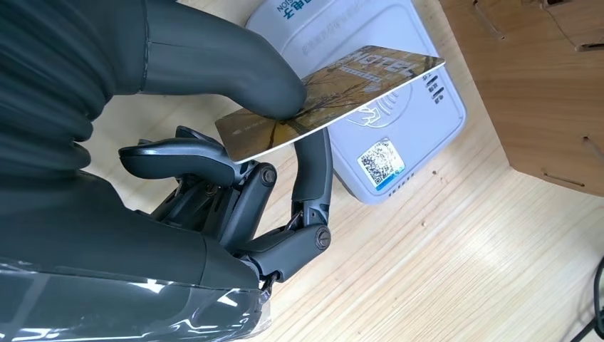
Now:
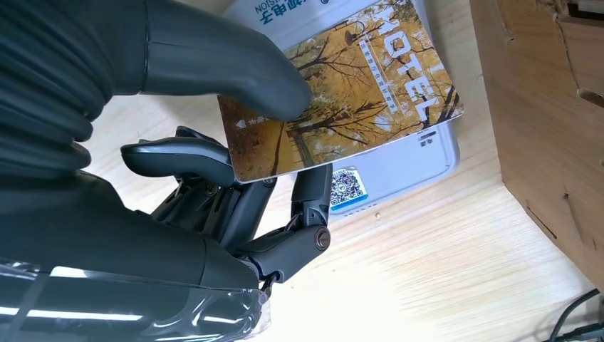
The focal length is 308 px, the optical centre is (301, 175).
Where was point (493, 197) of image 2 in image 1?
[508, 182]
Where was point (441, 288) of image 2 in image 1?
[491, 290]
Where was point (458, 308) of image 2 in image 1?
[511, 309]
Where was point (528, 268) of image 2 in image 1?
[551, 246]
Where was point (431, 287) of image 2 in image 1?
[484, 291]
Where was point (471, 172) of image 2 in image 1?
[486, 163]
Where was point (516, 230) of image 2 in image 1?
[532, 210]
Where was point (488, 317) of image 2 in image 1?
[538, 311]
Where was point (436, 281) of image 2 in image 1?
[486, 282]
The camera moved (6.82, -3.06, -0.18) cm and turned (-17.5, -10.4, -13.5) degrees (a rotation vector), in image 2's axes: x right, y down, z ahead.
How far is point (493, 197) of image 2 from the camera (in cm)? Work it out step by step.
In image 1: (508, 182)
Lens distortion: small
Corrected for the turn = (508, 182) rotated by (17.5, 10.4, 13.5) degrees = (609, 145)
Parallax in x = 609 - 493 = 116 px
Pixels from centre = 609 - 301 = 308 px
Depth = (focal length * move right - pixels from centre * move ahead) / parallax = (308 * 6.82 - 308 * (-0.18)) / 116 = (2100.56 - (-55.44)) / 116 = 2156 / 116 = 18.6 cm
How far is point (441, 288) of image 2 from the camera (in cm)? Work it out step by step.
In image 1: (491, 290)
Lens distortion: small
Corrected for the turn = (491, 290) rotated by (17.5, 10.4, 13.5) degrees = (532, 248)
Parallax in x = 532 - 441 = 91 px
Pixels from centre = 532 - 301 = 231 px
Depth = (focal length * move right - pixels from centre * move ahead) / parallax = (308 * 6.82 - 231 * (-0.18)) / 91 = (2100.56 - (-41.58)) / 91 = 2142.14 / 91 = 23.5 cm
